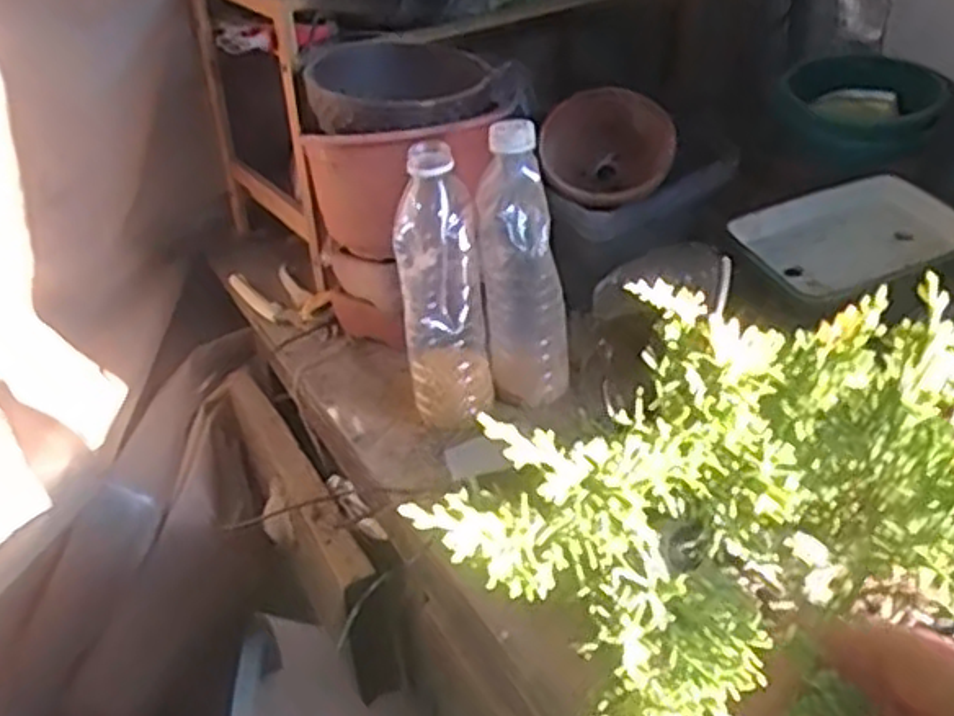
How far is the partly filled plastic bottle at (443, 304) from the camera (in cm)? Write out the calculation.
Edges: (423, 141), (456, 429)
Physical size ≈ 20.5 cm
Size in the image = √((456 − 423)² + (429 − 141)²) = 290 px
Focal length ≈ 930 px
Distance = focal length × physical size ÷ size in the image = 930 × 20.5 ÷ 290 = 65.7 cm
